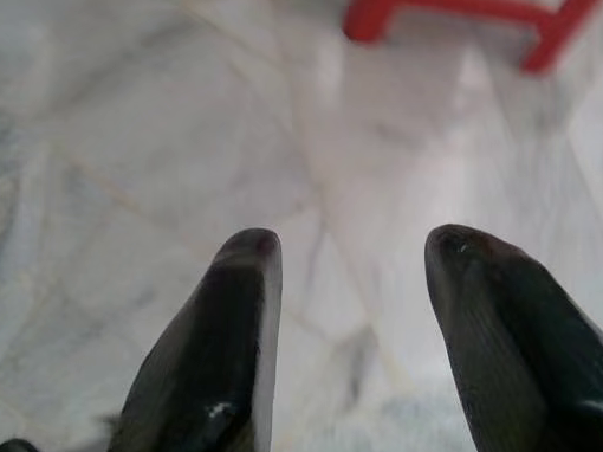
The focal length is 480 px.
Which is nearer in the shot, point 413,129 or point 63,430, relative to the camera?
point 63,430

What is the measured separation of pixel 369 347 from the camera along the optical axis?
2.206ft

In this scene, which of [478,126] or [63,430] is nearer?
[63,430]

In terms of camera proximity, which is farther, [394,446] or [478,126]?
[478,126]

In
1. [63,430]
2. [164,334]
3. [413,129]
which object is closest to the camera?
[164,334]

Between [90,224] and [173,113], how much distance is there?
21.7 centimetres

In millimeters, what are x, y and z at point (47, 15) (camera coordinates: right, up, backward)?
(-436, 361, -801)

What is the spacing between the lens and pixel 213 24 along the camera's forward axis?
79.8 cm

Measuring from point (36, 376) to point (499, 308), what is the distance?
2.384 ft

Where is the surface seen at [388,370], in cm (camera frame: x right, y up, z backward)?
(11.9, -19.9, -66.6)

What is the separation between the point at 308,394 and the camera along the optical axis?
25.75 inches

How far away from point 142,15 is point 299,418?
689mm

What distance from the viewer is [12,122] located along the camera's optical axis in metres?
0.74

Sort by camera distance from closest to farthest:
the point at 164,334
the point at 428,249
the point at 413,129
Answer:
1. the point at 164,334
2. the point at 428,249
3. the point at 413,129

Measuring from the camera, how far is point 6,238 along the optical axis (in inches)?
26.81

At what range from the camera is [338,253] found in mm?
704

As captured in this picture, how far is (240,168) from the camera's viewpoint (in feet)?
2.40

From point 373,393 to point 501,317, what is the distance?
0.63 metres

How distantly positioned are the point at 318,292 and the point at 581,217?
0.43m

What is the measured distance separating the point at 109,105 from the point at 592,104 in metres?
0.80

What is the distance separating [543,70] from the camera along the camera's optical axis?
791mm

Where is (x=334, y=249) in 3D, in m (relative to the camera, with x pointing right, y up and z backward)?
(0.047, -0.034, -0.706)

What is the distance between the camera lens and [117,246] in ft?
2.25
